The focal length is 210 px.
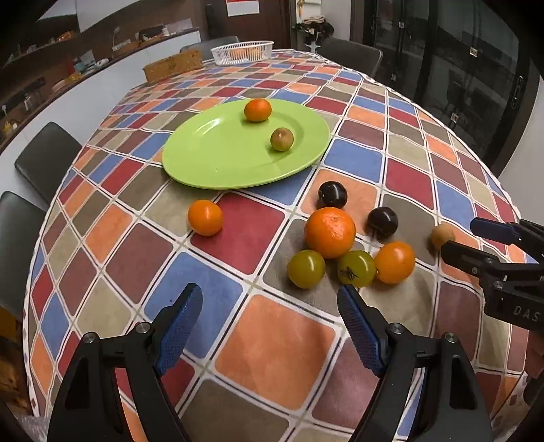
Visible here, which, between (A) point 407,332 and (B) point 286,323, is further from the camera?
(B) point 286,323

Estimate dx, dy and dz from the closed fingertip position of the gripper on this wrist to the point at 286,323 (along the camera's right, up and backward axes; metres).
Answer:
(0.012, -0.031, -0.009)

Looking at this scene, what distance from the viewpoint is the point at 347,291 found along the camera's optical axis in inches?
4.12

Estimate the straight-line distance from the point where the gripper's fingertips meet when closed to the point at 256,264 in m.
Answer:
0.038

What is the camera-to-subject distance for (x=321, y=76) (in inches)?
17.67

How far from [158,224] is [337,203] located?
17.7cm

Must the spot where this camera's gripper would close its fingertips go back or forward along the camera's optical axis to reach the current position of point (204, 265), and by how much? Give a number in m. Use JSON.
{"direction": "forward", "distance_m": 0.037}

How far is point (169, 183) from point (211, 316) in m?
0.169

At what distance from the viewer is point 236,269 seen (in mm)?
165

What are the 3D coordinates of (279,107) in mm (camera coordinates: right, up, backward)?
(15, 195, -288)

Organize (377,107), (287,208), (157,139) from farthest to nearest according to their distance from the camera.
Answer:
(377,107) → (157,139) → (287,208)

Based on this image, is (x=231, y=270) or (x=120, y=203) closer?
(x=231, y=270)

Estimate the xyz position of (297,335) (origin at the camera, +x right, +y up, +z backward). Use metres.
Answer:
(0.019, -0.073, -0.134)

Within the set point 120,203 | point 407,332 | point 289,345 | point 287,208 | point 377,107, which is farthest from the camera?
point 377,107

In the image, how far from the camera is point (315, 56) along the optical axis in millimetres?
635

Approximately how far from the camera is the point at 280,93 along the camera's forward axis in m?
0.365

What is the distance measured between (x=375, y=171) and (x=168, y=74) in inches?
35.30

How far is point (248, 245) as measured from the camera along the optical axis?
6.94 inches

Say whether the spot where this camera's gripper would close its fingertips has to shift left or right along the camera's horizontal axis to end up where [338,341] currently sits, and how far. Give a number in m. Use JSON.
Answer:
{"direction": "right", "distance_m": 0.049}

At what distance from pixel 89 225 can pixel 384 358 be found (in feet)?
1.078

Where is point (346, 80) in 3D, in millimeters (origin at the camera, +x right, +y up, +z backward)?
(211, 416, -438)

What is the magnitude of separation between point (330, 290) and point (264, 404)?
3.87 inches

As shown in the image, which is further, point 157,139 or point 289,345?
point 157,139

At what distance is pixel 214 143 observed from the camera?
0.258 meters

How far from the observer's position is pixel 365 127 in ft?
0.917

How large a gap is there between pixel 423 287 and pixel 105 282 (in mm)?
303

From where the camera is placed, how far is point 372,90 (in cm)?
39.5
